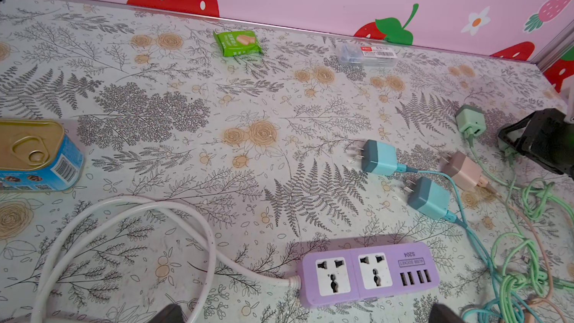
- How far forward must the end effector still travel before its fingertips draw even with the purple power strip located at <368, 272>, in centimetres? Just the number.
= 14.2
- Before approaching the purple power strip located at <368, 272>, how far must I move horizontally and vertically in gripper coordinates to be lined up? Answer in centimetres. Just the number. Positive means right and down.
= (6.9, 13.0)
